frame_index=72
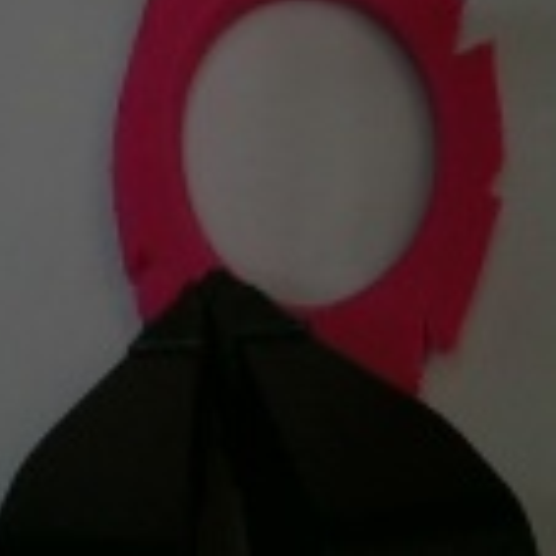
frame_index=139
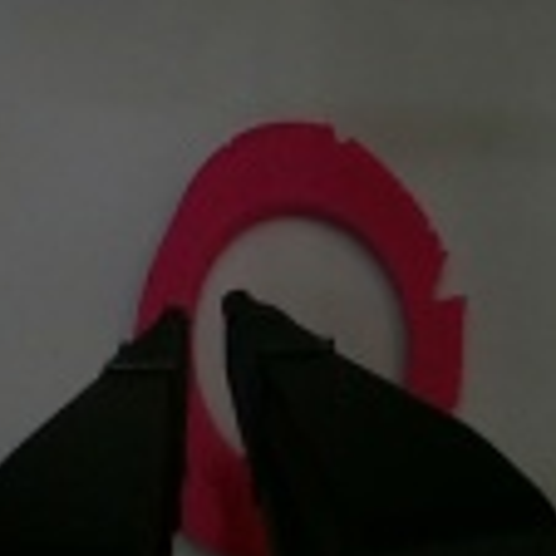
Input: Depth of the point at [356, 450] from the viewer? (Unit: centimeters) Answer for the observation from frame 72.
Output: 8.9 cm
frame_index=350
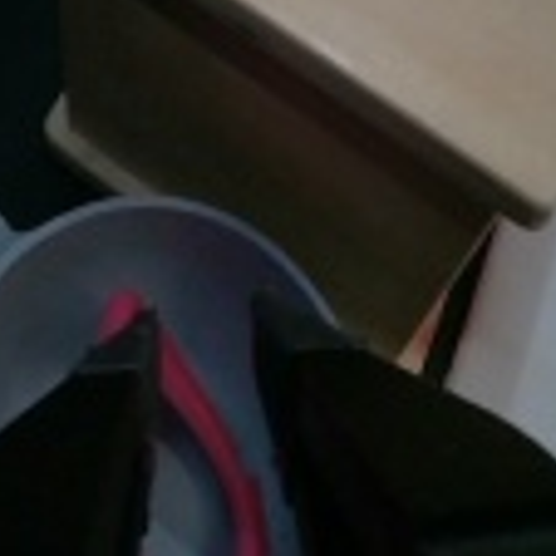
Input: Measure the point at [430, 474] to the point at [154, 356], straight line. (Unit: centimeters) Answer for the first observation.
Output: 4.9 cm
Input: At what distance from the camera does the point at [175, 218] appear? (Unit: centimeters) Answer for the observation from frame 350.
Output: 21.3 cm
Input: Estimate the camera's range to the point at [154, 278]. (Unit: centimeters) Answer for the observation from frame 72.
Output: 13.9 cm
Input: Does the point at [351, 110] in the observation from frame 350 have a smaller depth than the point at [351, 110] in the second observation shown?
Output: yes
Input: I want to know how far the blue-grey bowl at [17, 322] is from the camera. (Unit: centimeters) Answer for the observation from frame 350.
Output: 21.1 cm
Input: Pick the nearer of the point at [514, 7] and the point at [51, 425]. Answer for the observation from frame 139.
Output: the point at [51, 425]
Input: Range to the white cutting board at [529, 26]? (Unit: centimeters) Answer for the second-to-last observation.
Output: 23.5 cm
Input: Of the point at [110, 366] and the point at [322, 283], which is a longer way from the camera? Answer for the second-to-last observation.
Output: the point at [322, 283]
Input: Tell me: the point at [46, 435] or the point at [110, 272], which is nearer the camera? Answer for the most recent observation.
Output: the point at [46, 435]
